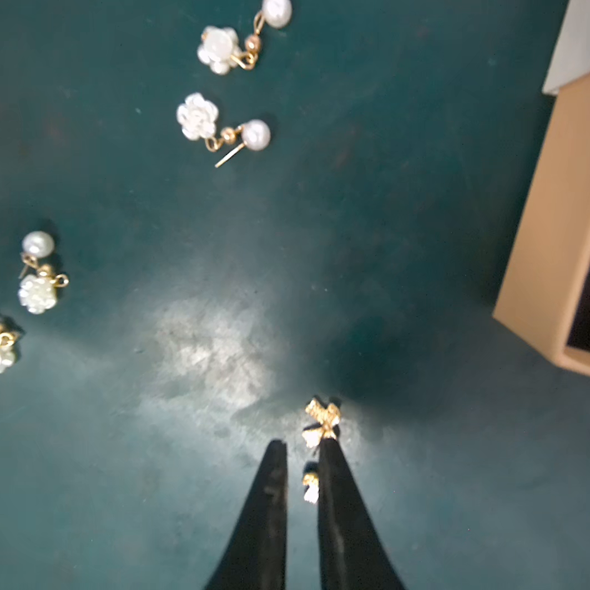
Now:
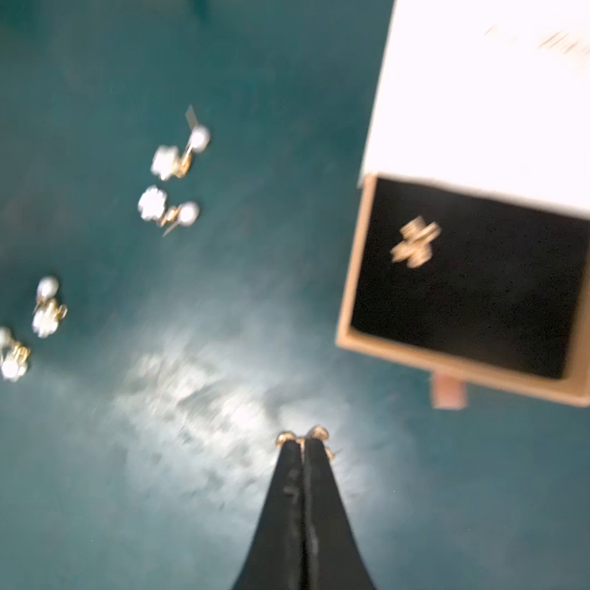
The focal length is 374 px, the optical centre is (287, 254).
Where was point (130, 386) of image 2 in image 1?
[164, 388]
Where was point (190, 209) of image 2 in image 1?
[259, 127]
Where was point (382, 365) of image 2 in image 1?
[545, 377]
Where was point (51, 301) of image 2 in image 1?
[45, 263]
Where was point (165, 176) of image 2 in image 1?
[221, 67]
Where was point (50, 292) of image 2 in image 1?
[42, 252]
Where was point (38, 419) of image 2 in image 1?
[35, 425]
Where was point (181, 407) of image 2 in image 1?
[239, 420]
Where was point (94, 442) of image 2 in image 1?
[113, 459]
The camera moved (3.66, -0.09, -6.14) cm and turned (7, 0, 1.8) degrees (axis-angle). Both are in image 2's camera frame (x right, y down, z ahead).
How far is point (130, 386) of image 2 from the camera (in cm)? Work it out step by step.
In image 1: (164, 388)
Lens distortion: small, but non-square pixels can throw off triangulation
Depth by eye ≈ 18.3 cm
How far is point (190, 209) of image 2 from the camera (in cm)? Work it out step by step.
In image 1: (259, 127)
Lens distortion: small, but non-square pixels can throw off triangulation
Depth by eye ≈ 17.7 cm
